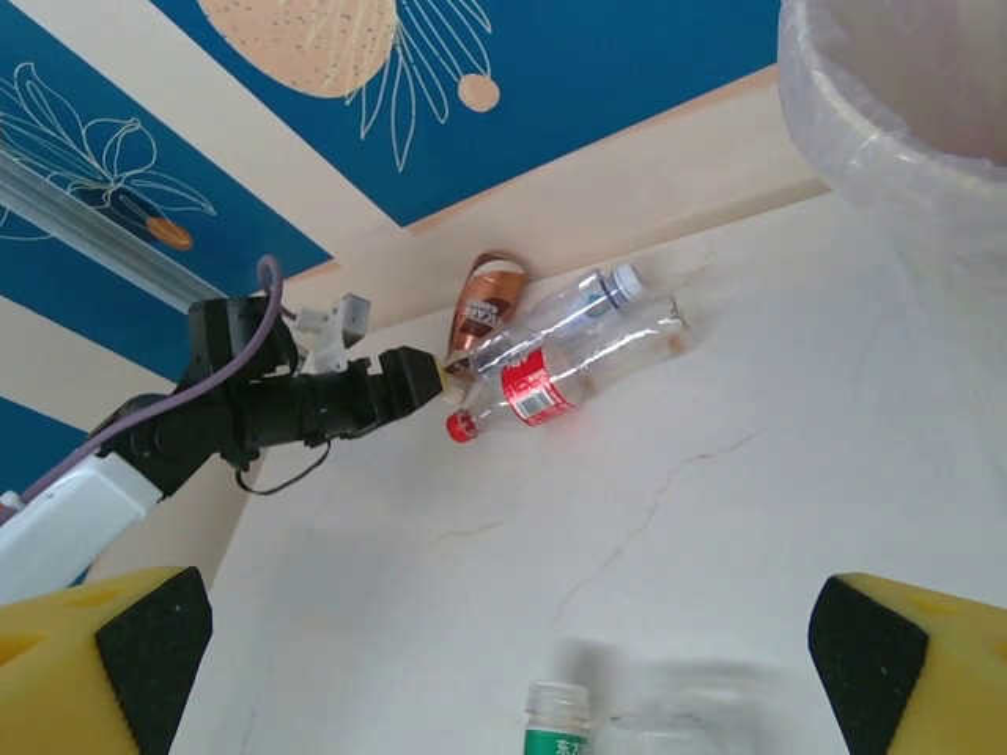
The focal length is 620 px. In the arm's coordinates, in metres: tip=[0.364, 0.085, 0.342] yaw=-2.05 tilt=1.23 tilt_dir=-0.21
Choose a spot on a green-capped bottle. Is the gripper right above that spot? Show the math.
Green-capped bottle: pixel (554, 725)
Where the gripper would land: below the picture
Error right in the picture ≈ -0.179 m
Error up in the picture ≈ 0.038 m
Picture right, in the arm's axes = (cos(yaw), sin(yaw)) = (cos(-2.05), sin(-2.05)) = (-0.461, -0.887)
Picture up, in the arm's axes = (-sin(yaw), cos(yaw)) = (0.887, -0.461)
Move = error right × picture right + error up × picture up = -0.179 × (-0.461, -0.887) + 0.038 × (0.887, -0.461) = (0.116, 0.141) m
New position = tip + move = (0.364, 0.085) + (0.116, 0.141) = (0.480, 0.226) m
Distance to move = √(0.116² + 0.141²) = 0.183 m
Lined up (within 0.02 m)? 0.183 ≥ 0.02, so no
